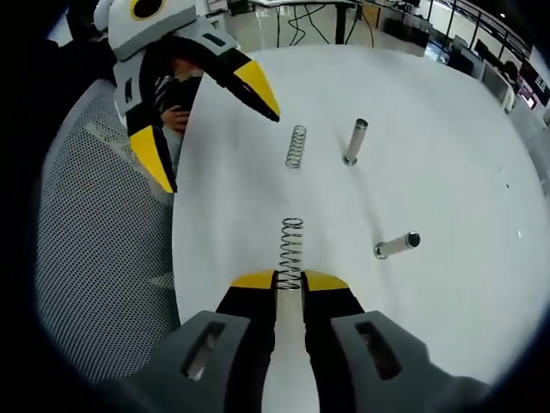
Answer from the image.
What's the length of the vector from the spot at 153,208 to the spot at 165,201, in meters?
0.021 meters
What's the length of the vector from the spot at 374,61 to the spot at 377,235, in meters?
0.474 meters
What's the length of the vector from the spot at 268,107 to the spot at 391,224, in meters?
0.161 meters
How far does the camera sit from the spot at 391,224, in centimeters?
16.5 centimeters
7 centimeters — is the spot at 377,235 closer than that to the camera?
no
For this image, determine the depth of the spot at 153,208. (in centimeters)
19.2 centimeters
